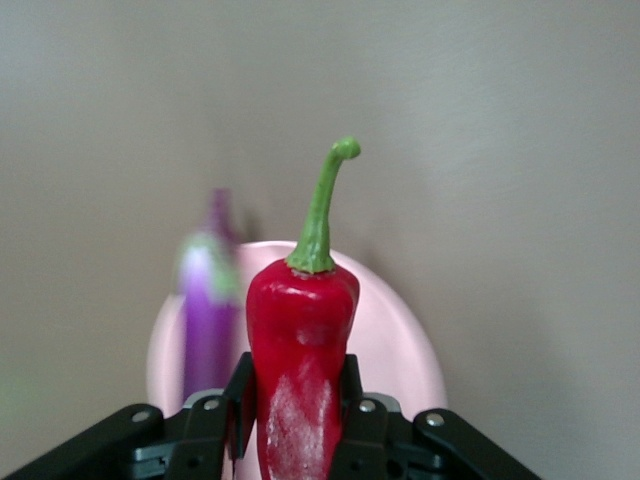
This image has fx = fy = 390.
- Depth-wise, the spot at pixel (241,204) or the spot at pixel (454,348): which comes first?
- the spot at pixel (454,348)
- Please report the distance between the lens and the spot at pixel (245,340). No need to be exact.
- about 0.23 metres
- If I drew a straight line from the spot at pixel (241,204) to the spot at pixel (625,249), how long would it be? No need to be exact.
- about 0.24 metres
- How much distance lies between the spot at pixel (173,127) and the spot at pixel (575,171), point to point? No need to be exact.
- about 0.28 metres
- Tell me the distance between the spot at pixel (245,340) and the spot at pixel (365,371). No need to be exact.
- about 0.08 metres
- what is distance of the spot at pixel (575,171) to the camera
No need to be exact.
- about 0.22 metres
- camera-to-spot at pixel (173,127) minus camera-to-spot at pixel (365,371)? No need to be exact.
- about 0.06 metres
